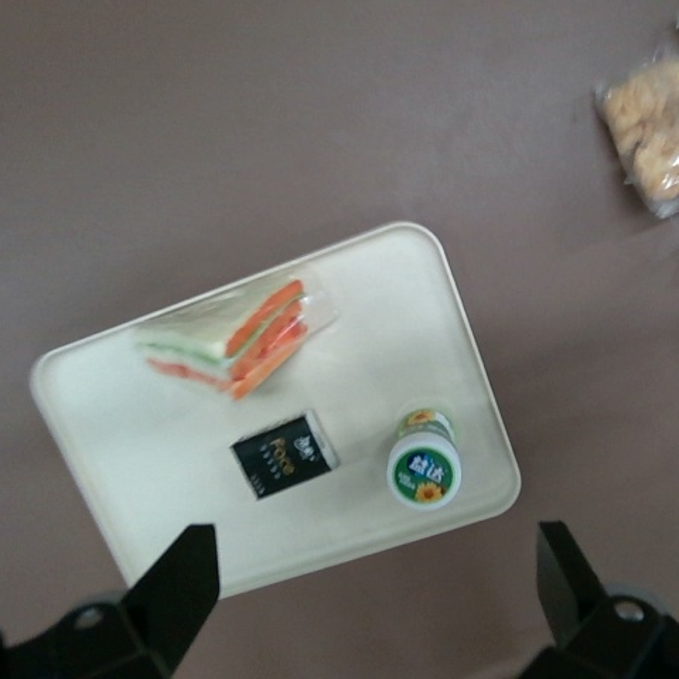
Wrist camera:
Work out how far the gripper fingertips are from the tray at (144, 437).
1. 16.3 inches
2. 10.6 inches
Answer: 1
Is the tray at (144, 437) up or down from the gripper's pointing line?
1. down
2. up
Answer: 1
